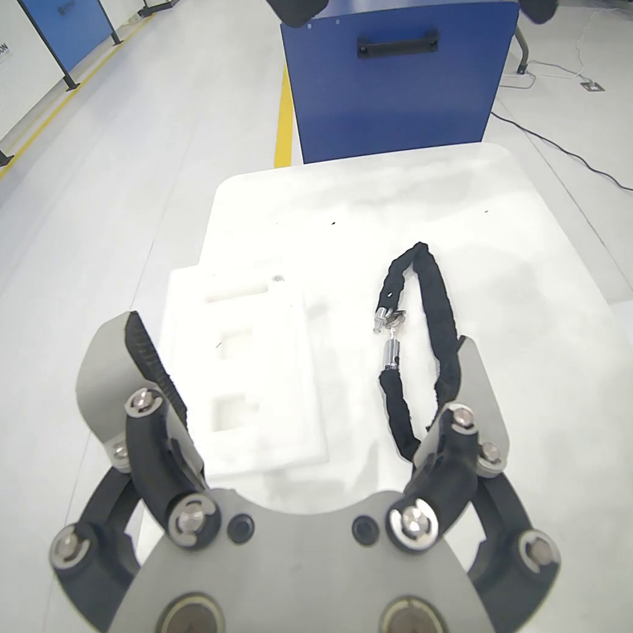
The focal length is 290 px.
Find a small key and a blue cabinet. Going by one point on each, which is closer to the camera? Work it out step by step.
Small key: pixel (393, 318), depth ≈ 39.5 cm
Blue cabinet: pixel (396, 75), depth ≈ 52.7 cm
Compare the depths: 39.5 < 52.7
Closer: small key
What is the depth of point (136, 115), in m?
2.308
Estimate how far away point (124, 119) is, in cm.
230.9
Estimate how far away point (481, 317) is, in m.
0.384
